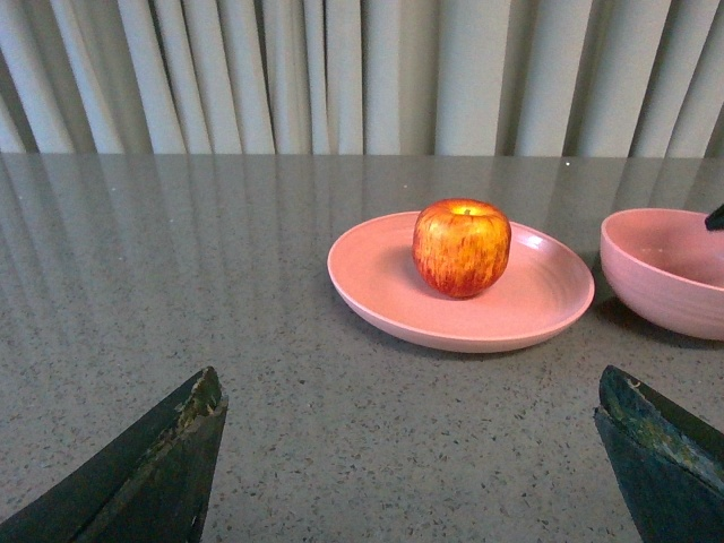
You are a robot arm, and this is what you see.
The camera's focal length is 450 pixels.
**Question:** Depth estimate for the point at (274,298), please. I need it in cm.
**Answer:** 34.2cm.

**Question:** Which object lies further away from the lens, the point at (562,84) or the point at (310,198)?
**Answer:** The point at (562,84).

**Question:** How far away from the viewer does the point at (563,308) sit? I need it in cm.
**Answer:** 29.8cm.

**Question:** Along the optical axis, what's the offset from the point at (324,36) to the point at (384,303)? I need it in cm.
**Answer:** -30.2cm.

